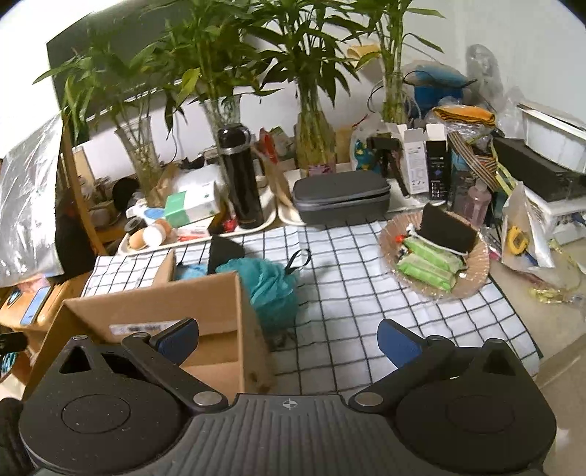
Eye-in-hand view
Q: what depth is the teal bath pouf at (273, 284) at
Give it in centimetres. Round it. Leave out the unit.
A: 38
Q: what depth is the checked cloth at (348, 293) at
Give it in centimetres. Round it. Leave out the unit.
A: 44
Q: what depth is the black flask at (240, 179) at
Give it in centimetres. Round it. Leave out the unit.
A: 56
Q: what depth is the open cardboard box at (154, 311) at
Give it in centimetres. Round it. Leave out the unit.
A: 29
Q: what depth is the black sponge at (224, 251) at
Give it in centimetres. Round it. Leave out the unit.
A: 51
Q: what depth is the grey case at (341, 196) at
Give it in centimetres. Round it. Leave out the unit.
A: 53
